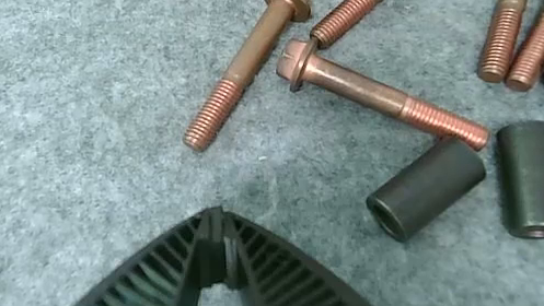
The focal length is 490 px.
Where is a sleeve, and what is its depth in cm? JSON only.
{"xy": [426, 187], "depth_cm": 15.0}
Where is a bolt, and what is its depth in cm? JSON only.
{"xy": [250, 61], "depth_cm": 17.9}
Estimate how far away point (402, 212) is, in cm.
14.8
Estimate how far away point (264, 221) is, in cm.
16.5
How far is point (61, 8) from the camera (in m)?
0.206
